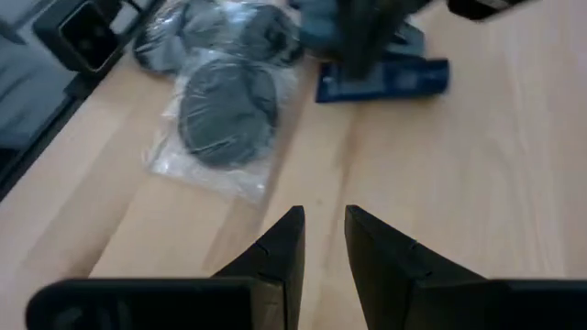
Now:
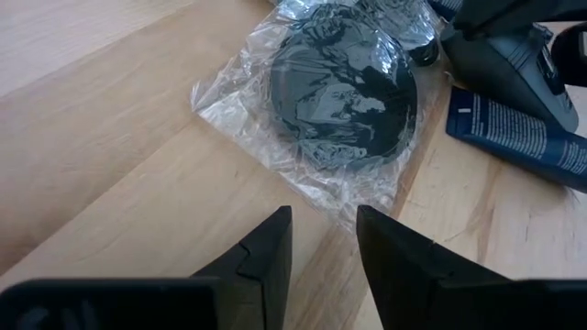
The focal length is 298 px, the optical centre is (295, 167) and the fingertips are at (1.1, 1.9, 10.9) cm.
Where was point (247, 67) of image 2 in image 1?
[169, 129]
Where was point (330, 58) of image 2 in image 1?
[214, 99]
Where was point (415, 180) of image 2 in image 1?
[292, 145]
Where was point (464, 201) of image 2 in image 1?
[329, 144]
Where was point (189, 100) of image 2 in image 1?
[143, 164]
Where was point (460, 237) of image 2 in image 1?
[328, 171]
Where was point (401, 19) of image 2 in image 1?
[264, 44]
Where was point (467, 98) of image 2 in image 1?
[327, 70]
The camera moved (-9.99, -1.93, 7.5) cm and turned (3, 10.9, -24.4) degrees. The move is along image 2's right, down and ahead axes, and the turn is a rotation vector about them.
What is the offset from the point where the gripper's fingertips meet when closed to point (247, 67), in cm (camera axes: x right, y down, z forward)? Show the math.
Match in image 1: (169, 129)
Lens distortion: small
With the camera's turn undone = (169, 129) rotated by (-3, -10.9, 24.4) degrees = (126, 76)
Parallax in x = 126 − 247 = -121 px
Pixels from centre = 126 − 295 = -169 px
Depth = (focal length × move right − pixels from centre × move ahead) / parallax = (298 × (-9.99) − (-169) × 7.5) / (-121) = (-2977.02 − (-1267.5)) / (-121) = -1709.52 / (-121) = 14.1 cm
Right of the camera = (x − centre x) × depth / focal length = (247 − 295) × 14.1 / 298 = -2.3 cm
Down from the camera = (y − centre y) × depth / focal length = (67 − 167) × 14.1 / 298 = -4.7 cm
From the fingertips = (right, down, depth) − fingertips = (-2.3, -4.7, 14.1) − (1.1, 1.9, 10.9) = (-3.4, -6.6, 3.2) cm
Would closing now pinch that exact spot? no
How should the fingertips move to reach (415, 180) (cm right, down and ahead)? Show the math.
Match in image 1: (292, 145)
Lens distortion: small
With the camera's turn undone = (292, 145) rotated by (-3, -10.9, 24.4) degrees = (243, 149)
Parallax in x = 243 − 415 = -172 px
Pixels from centre = 243 − 295 = -52 px
Depth = (focal length × move right − pixels from centre × move ahead) / parallax = (298 × (-9.99) − (-52) × 7.5) / (-172) = (-2977.02 − (-390)) / (-172) = -2587.02 / (-172) = 15.0 cm
Right of the camera = (x − centre x) × depth / focal length = (415 − 295) × 15.0 / 298 = 6.0 cm
Down from the camera = (y − centre y) × depth / focal length = (180 − 167) × 15.0 / 298 = 0.7 cm
From the fingertips = (right, down, depth) − fingertips = (6.0, 0.7, 15.0) − (1.1, 1.9, 10.9) = (4.9, -1.2, 4.1) cm
Would closing now pinch that exact spot? no
